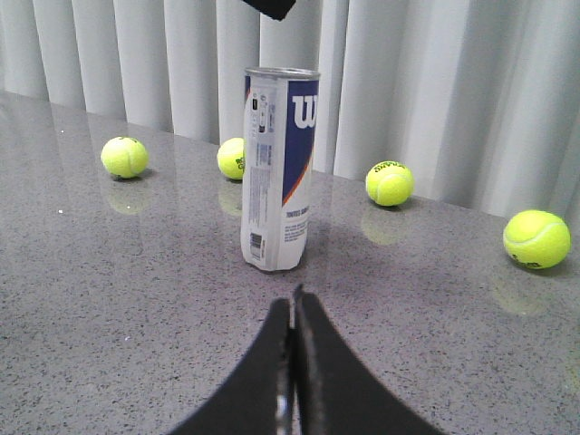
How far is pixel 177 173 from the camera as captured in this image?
75.8 centimetres

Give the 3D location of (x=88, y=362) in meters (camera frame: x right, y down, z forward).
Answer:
(-0.161, 0.125, 0.364)

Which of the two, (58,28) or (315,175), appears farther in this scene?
(58,28)

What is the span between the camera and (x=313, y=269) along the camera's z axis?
0.500 metres

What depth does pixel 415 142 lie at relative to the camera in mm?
699

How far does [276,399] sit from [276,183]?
367 millimetres

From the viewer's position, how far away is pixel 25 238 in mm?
541

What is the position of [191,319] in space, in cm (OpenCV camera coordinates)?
(-8.9, 10.4, 41.5)

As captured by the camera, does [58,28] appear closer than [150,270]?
No

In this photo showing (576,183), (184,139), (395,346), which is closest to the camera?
(395,346)

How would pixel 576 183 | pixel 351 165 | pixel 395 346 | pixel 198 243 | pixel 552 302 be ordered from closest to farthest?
pixel 395 346
pixel 552 302
pixel 198 243
pixel 576 183
pixel 351 165

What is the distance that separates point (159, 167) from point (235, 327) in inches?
17.77

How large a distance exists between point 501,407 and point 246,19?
690 millimetres

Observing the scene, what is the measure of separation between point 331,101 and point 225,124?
0.247m

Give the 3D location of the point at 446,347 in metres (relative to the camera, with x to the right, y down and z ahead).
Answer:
(0.140, 0.123, 0.395)

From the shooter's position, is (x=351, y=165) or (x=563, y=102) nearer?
(x=563, y=102)

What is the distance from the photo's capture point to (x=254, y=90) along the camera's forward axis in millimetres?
396

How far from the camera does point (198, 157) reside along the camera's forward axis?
2.757ft

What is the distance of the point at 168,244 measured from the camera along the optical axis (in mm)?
542

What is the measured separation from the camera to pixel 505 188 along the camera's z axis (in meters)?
0.653

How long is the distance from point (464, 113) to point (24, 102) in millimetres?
1070

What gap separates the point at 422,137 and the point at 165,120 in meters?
0.587

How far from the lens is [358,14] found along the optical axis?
66.1 cm
